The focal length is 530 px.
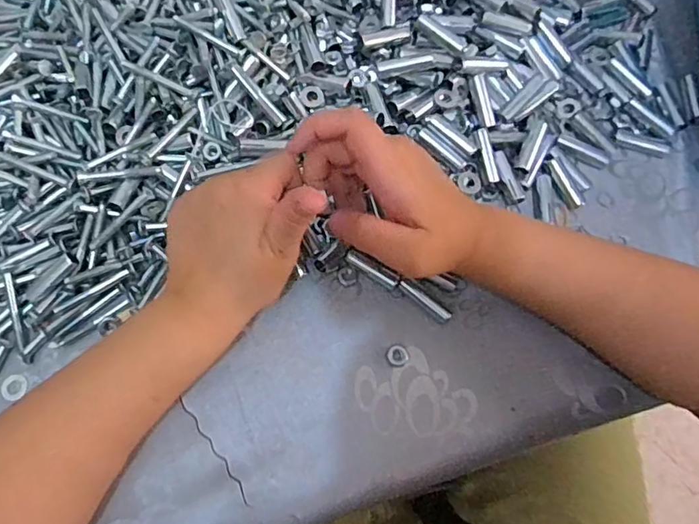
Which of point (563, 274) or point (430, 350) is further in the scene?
point (430, 350)

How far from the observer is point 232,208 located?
0.281m

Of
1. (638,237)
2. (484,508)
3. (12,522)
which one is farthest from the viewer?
(484,508)

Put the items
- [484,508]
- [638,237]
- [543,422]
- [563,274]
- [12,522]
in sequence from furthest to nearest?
[484,508] → [638,237] → [543,422] → [563,274] → [12,522]

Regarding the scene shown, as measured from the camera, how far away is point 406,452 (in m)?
0.337

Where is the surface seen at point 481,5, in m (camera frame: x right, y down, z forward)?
(0.097, -0.193, 0.400)

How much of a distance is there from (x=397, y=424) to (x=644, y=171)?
0.868 feet

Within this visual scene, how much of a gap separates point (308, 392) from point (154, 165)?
0.187 meters

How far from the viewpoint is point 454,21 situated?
1.280 feet

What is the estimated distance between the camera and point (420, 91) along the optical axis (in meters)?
0.389

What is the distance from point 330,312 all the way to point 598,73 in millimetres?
283

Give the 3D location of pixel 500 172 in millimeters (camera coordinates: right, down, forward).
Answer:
(105, -64, 388)

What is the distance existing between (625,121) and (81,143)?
409 mm

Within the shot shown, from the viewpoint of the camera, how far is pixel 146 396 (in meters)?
0.278

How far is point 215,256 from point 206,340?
47mm

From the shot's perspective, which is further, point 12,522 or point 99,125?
point 99,125

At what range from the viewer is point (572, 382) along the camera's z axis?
362 millimetres

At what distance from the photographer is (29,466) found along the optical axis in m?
0.253

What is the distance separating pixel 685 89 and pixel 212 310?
1.320 feet

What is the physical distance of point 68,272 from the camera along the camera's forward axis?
334 millimetres

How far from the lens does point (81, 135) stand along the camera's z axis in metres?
0.367

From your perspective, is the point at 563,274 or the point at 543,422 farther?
the point at 543,422

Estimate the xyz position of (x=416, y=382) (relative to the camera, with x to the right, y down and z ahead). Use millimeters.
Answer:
(41, 77, 351)
